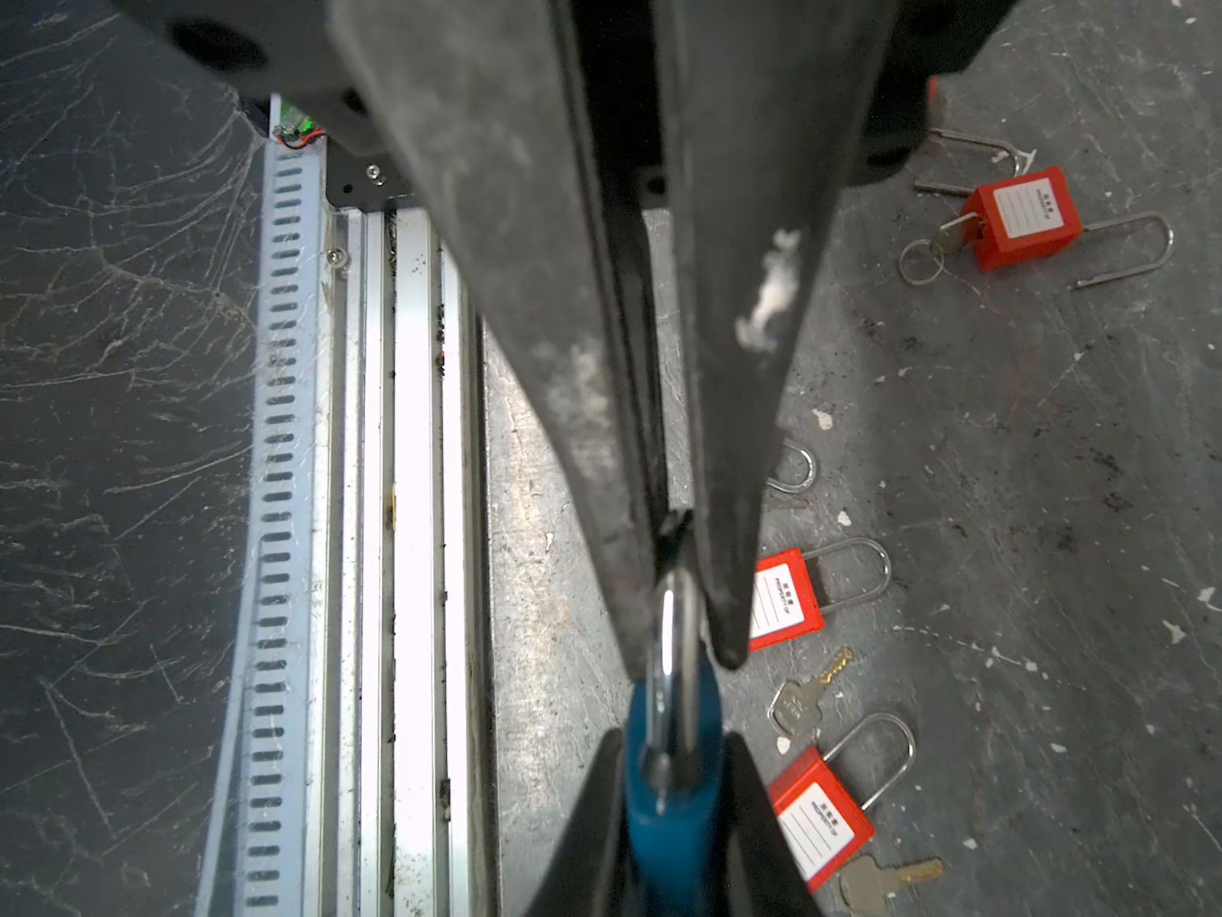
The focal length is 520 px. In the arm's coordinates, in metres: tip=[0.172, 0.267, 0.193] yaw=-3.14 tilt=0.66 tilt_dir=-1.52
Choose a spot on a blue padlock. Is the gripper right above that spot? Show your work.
Blue padlock: pixel (668, 793)
Spot straight below the gripper: (681, 630)
Offset right in the image ≈ 0.002 m
Offset up in the image ≈ 0.006 m, after correcting for the viewing angle (in raw pixels, the point is below the landing spot)
Image right, in the arm's axes = (cos(yaw), sin(yaw)) = (cos(-3.14), sin(-3.14)) = (-1.000, -0.002)
Image up, in the arm's axes = (-sin(yaw), cos(yaw)) = (0.002, -1.000)
Move = offset right × image right + offset up × image up = 0.002 × (-1.000, -0.002) + 0.006 × (0.002, -1.000) = (-0.002, -0.006) m
Target = tip + move = (0.172, 0.267) + (-0.002, -0.006) = (0.170, 0.261) m
Length of the move = √((-0.002)² + (-0.006)²) = 0.006 m
Lined up (within 0.02 m)? 0.006 < 0.02, so yes
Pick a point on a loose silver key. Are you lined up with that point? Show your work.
Loose silver key: pixel (800, 704)
Spot straight below the gripper: (681, 630)
Offset right in the image ≈ 0.061 m
Offset up in the image ≈ -0.034 m
Image right, in the arm's axes = (cos(yaw), sin(yaw)) = (cos(-3.14), sin(-3.14)) = (-1.000, -0.002)
Image up, in the arm's axes = (-sin(yaw), cos(yaw)) = (0.002, -1.000)
Move = offset right × image right + offset up × image up = 0.061 × (-1.000, -0.002) + (-0.034) × (0.002, -1.000) = (-0.061, 0.034) m
Target = tip + move = (0.172, 0.267) + (-0.061, 0.034) = (0.111, 0.301) m
Length of the move = √((-0.061)² + 0.034²) = 0.070 m
Lined up (within 0.02 m)? 0.070 ≥ 0.02, so no
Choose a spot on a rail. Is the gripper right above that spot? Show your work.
Rail: pixel (369, 556)
Spot straight below the gripper: (681, 630)
Offset right in the image ≈ -0.175 m
Offset up in the image ≈ 0.037 m
Image right, in the arm's axes = (cos(yaw), sin(yaw)) = (cos(-3.14), sin(-3.14)) = (-1.000, -0.002)
Image up, in the arm's axes = (-sin(yaw), cos(yaw)) = (0.002, -1.000)
Move = offset right × image right + offset up × image up = -0.175 × (-1.000, -0.002) + 0.037 × (0.002, -1.000) = (0.175, -0.037) m
Target = tip + move = (0.172, 0.267) + (0.175, -0.037) = (0.347, 0.230) m
Length of the move = √(0.175² + (-0.037)²) = 0.179 m
Lined up (within 0.02 m)? 0.179 ≥ 0.02, so no
